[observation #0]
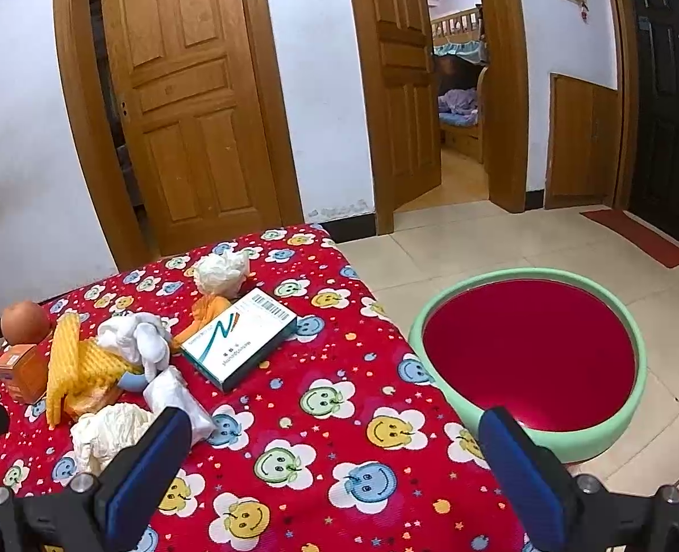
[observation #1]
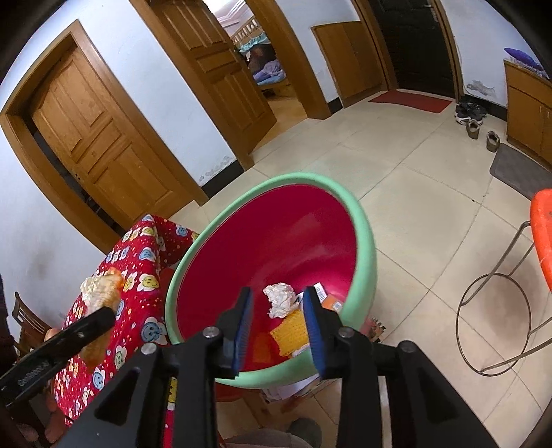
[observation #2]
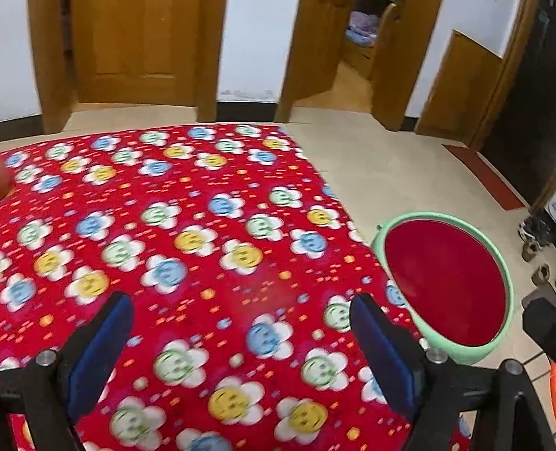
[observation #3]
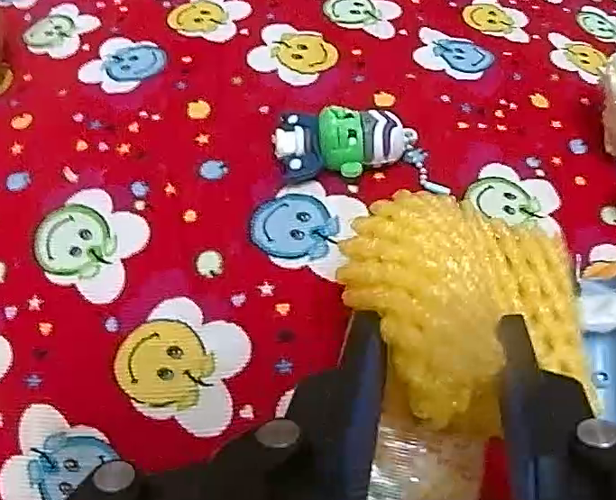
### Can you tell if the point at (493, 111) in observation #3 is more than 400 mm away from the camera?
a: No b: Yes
a

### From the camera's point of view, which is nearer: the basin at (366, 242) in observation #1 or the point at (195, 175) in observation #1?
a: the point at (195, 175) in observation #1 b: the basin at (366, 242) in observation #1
b

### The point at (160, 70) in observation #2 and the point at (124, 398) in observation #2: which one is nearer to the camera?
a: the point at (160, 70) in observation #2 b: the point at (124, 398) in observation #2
b

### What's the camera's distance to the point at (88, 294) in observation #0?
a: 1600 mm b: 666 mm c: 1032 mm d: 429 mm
d

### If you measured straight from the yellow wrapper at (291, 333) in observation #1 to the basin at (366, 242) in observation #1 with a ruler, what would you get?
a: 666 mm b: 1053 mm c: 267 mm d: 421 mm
c

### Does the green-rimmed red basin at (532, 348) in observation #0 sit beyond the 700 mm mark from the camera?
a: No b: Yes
a

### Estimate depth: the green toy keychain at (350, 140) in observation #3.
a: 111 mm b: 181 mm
b

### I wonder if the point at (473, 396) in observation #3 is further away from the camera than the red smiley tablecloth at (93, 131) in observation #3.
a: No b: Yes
a

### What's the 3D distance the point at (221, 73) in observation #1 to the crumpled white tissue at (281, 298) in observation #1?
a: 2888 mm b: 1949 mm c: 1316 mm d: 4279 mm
b

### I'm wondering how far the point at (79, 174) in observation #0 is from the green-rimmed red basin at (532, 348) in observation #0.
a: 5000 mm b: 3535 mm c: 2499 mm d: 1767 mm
d

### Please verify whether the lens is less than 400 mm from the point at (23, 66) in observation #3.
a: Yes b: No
a

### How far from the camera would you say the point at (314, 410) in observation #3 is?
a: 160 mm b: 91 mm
b

